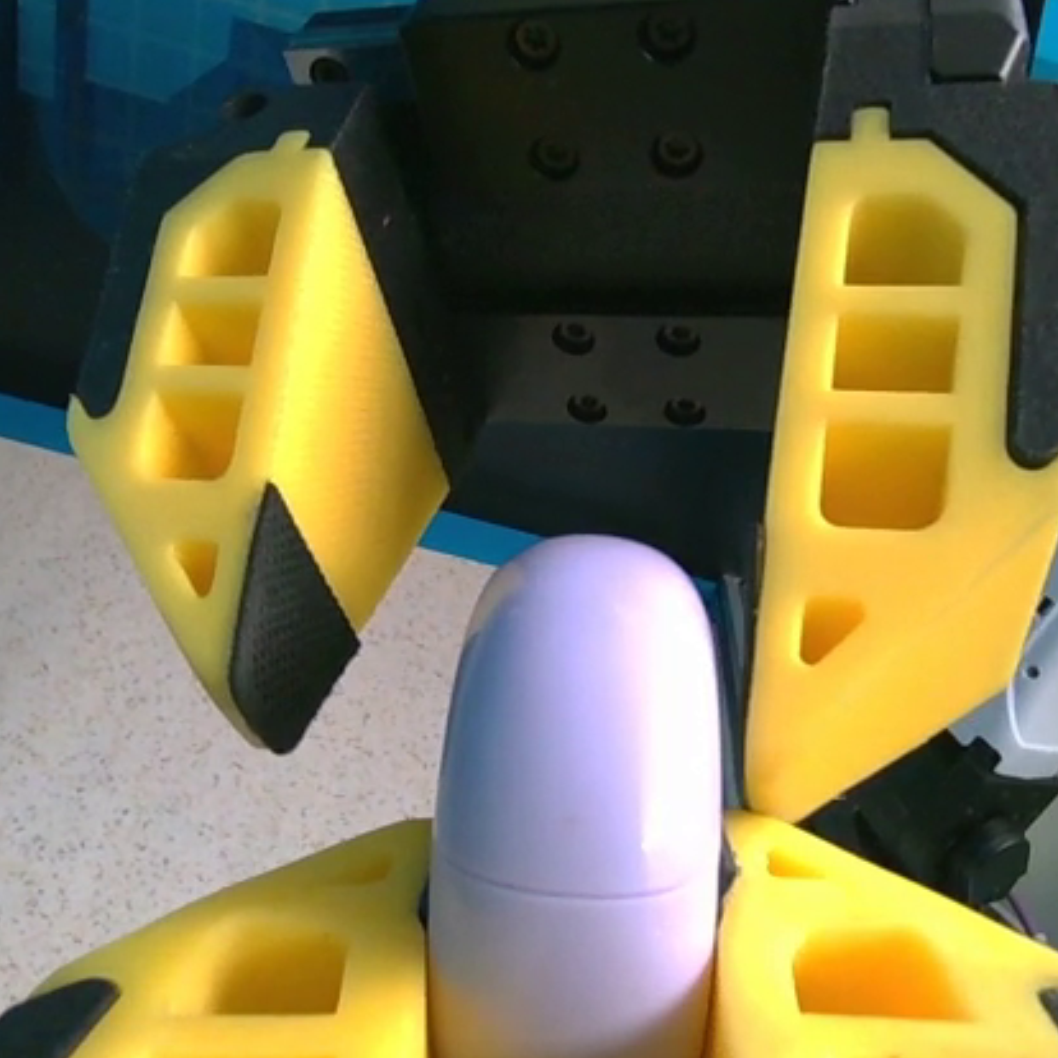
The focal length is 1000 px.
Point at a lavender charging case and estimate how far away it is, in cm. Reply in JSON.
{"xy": [581, 821], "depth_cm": 6.2}
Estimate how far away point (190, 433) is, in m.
0.108
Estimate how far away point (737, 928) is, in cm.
6.8
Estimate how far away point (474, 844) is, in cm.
6.4
